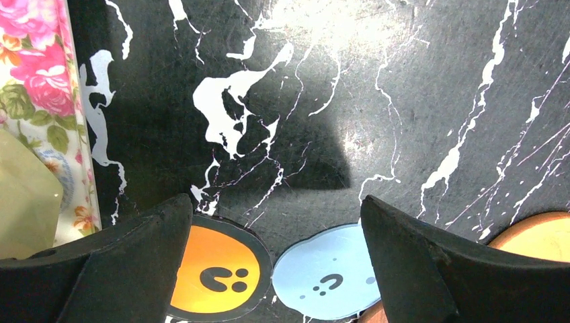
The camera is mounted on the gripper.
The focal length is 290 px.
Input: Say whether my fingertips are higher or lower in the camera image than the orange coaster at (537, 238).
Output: The fingertips are higher in the camera image.
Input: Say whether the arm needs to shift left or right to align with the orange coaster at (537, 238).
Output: I'd say right.
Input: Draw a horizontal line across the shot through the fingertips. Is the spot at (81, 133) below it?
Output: No.
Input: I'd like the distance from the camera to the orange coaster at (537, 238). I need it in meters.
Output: The depth is 0.191 meters.
